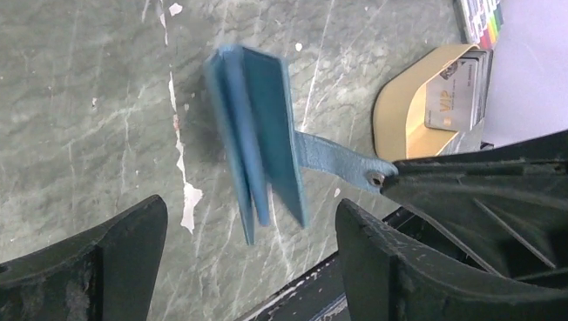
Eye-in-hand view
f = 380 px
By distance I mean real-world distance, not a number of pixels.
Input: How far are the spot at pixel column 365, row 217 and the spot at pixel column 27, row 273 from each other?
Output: They're about 8.8cm apart.
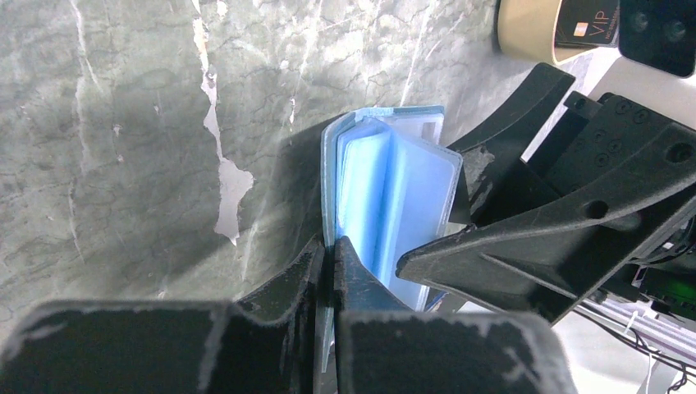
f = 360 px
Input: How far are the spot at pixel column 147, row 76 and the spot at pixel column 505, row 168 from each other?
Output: They're about 17.5cm apart.
